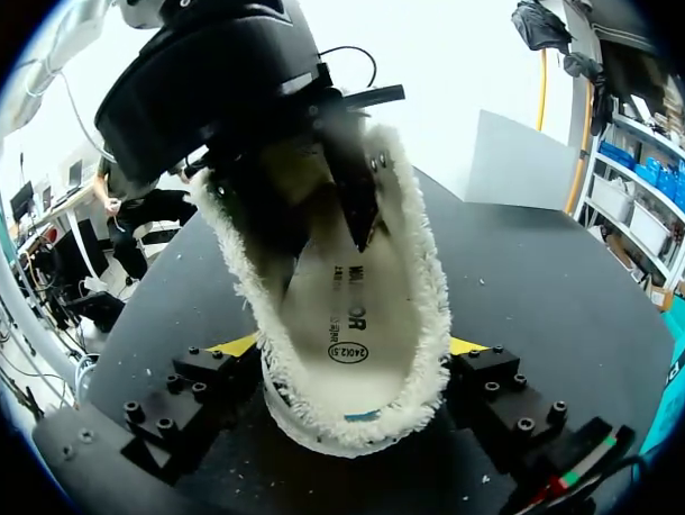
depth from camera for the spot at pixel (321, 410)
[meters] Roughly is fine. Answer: Roughly 0.07 meters
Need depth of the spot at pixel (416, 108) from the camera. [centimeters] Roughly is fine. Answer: Roughly 40 centimeters
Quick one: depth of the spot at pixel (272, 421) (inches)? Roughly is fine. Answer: Roughly 3 inches
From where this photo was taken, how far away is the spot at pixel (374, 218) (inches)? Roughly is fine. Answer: Roughly 6 inches
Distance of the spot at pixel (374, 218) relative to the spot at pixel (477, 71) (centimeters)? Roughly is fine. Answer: Roughly 131 centimeters
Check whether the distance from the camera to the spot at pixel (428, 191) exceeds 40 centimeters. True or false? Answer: False
